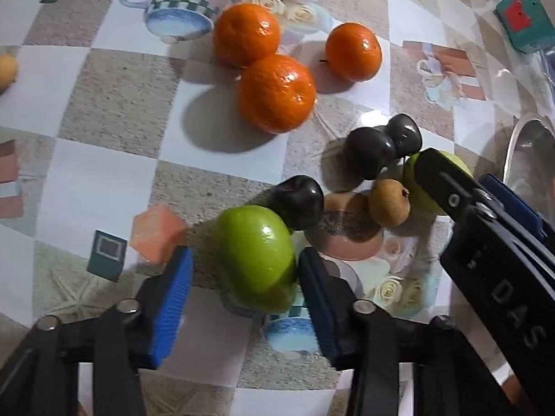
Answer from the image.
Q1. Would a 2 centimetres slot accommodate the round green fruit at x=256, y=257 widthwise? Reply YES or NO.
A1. NO

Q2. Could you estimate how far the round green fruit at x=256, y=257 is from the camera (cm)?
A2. I'd estimate 11.0 centimetres.

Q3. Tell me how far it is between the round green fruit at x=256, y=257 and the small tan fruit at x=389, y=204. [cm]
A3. Somewhere around 7.9 centimetres.

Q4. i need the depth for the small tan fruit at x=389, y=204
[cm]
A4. 13.6 centimetres.

